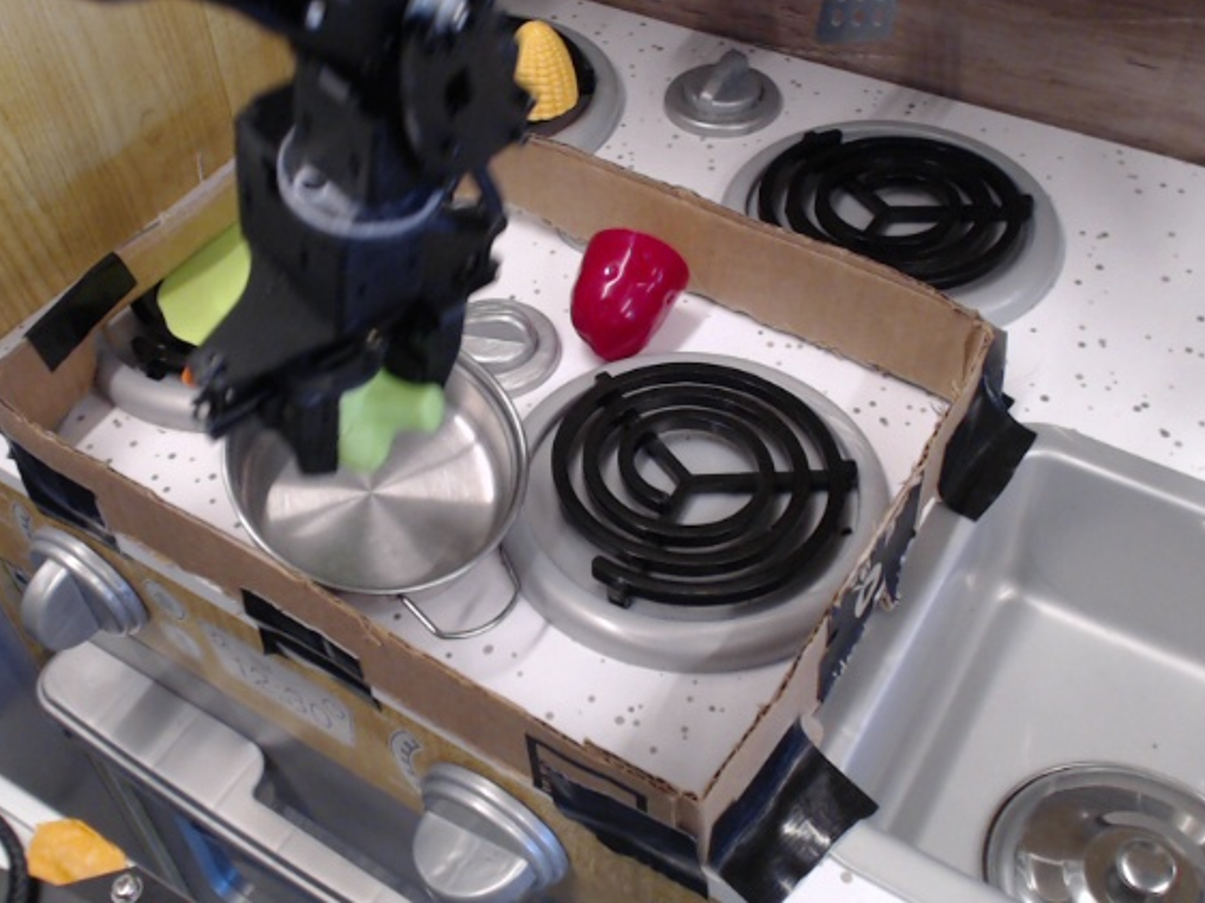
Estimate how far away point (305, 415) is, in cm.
34.8
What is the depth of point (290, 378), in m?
0.345
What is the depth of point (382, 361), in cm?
40.3
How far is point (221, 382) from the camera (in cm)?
32.5
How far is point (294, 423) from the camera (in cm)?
35.0
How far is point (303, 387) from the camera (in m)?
0.345
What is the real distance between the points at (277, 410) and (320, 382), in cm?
1.4
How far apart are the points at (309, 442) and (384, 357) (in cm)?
4.9
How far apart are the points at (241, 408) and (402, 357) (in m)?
0.062
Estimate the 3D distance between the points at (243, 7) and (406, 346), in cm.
17.3
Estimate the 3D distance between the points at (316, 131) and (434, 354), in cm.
9.4
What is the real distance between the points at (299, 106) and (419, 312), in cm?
8.8
